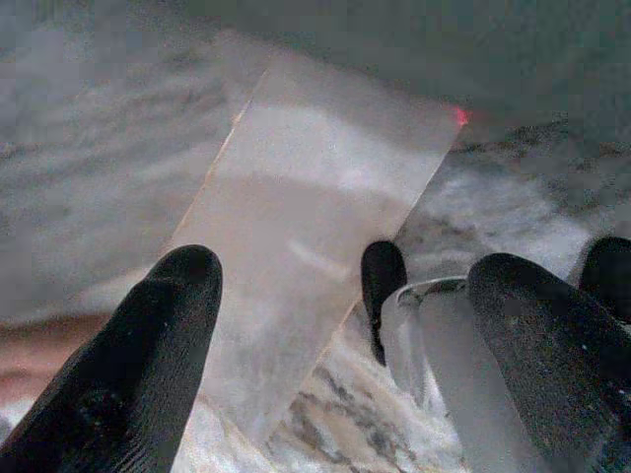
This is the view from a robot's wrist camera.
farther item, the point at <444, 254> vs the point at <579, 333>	point at <444, 254>
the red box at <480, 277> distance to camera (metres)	red box not found
